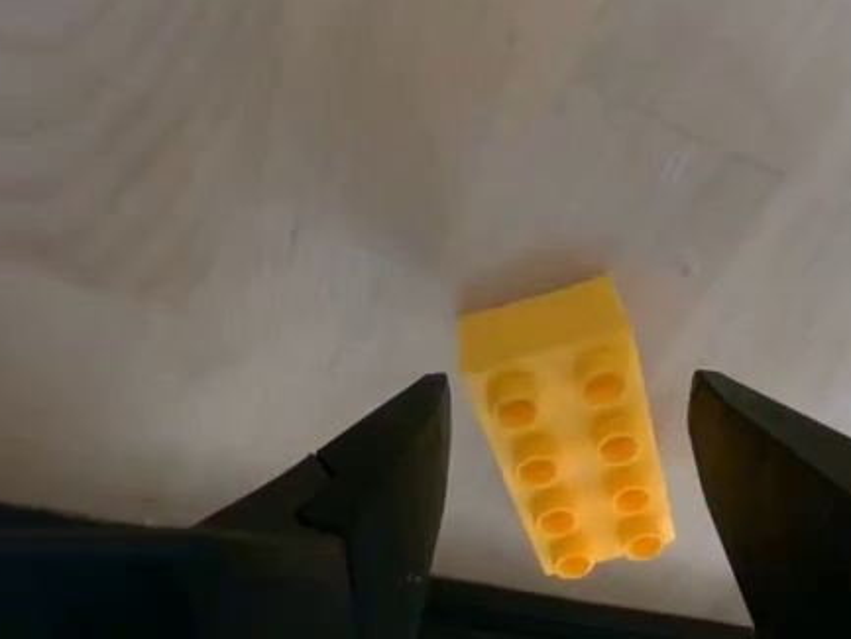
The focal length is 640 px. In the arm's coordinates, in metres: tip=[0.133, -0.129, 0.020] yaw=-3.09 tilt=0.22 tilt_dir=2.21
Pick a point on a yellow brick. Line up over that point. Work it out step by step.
Yellow brick: pixel (563, 447)
Spot straight below the gripper: (557, 363)
Offset right in the picture ≈ 0.002 m
Offset up in the picture ≈ -0.021 m
Picture right, in the arm's axes = (cos(yaw), sin(yaw)) = (cos(-3.09), sin(-3.09)) = (-0.999, -0.052)
Picture up, in the arm's axes = (-sin(yaw), cos(yaw)) = (0.052, -0.999)
Move = offset right * picture right + offset up * picture up = 0.002 * (-0.999, -0.052) + (-0.021) * (0.052, -0.999) = (-0.003, 0.021) m
Goal = tip + move = (0.133, -0.129) + (-0.003, 0.021) = (0.130, -0.108) m
Length of the move = sqrt((-0.003)^2 + 0.021^2) = 0.021 m
Already lined up (within 0.02 m)? 0.021 >= 0.02, so no
